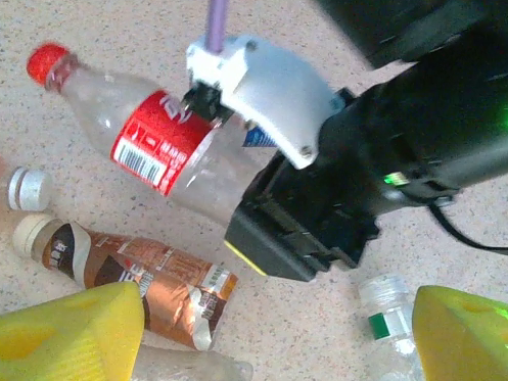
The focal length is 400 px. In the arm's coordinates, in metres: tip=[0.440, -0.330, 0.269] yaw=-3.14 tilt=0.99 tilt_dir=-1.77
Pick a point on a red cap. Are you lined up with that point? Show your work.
Red cap: pixel (49, 53)
Where the gripper would land, going straight down: (187, 346)
Offset right in the picture: about -0.118 m
Offset up in the picture: about 0.173 m
Picture right, in the arm's axes = (cos(yaw), sin(yaw)) = (cos(-3.14), sin(-3.14)) = (-1.000, -0.002)
Picture up, in the arm's axes = (-sin(yaw), cos(yaw)) = (0.002, -1.000)
Move = offset right * picture right + offset up * picture up = -0.118 * (-1.000, -0.002) + 0.173 * (0.002, -1.000) = (0.118, -0.173) m
Target = tip + move = (0.440, -0.330) + (0.118, -0.173) = (0.558, -0.503) m
Length of the move = sqrt(0.118^2 + (-0.173)^2) = 0.209 m
Lined up (within 0.02 m)? 0.209 >= 0.02, so no
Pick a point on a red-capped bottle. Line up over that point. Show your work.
Red-capped bottle: pixel (135, 124)
Where the gripper would land, going straight down: (187, 346)
Offset right in the picture: about -0.053 m
Offset up in the picture: about 0.121 m
Picture right, in the arm's axes = (cos(yaw), sin(yaw)) = (cos(-3.14), sin(-3.14)) = (-1.000, -0.002)
Picture up, in the arm's axes = (-sin(yaw), cos(yaw)) = (0.002, -1.000)
Move = offset right * picture right + offset up * picture up = -0.053 * (-1.000, -0.002) + 0.121 * (0.002, -1.000) = (0.053, -0.121) m
Target = tip + move = (0.440, -0.330) + (0.053, -0.121) = (0.493, -0.451) m
Length of the move = sqrt(0.053^2 + (-0.121)^2) = 0.132 m
Lined up before moving (within 0.02 m)? 0.132 >= 0.02, so no
